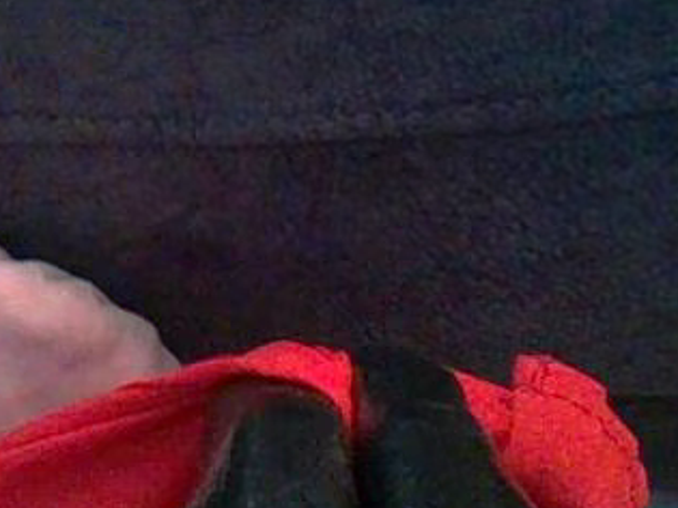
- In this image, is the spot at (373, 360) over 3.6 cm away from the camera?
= yes
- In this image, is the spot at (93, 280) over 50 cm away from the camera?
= no
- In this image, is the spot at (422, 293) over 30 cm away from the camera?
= no
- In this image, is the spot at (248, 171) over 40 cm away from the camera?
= no
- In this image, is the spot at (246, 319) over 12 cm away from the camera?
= yes
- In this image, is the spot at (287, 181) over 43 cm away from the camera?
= no
